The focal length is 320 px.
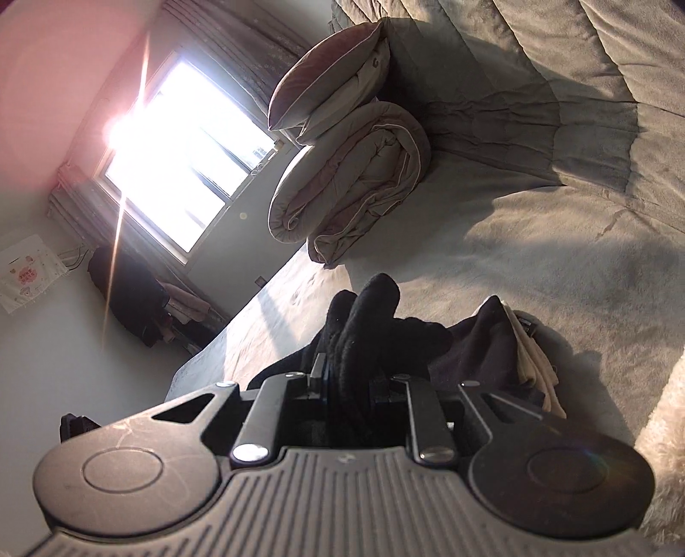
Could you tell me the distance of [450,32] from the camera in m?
0.384

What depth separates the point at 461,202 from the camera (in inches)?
20.43

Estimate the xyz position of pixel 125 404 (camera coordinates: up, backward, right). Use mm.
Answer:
(-911, -1876, -1669)

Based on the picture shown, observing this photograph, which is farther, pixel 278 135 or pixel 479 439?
pixel 278 135

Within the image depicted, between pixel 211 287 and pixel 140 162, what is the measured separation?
1357 mm

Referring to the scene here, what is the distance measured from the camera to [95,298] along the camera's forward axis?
2.182 meters

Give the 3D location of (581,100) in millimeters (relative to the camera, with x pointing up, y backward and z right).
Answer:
(208, -238, 268)

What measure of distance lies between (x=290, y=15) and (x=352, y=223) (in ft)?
5.832

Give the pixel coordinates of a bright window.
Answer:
[180, 145]

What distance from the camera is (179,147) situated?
2.275m

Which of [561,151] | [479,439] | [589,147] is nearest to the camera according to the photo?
[479,439]

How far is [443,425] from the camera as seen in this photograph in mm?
65

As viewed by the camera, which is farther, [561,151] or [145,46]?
[145,46]

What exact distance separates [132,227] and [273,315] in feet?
7.166

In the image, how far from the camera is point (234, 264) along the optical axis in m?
2.598

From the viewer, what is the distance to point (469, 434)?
6.8 cm

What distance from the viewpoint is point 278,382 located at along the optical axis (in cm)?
8.9

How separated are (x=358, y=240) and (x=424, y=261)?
372mm
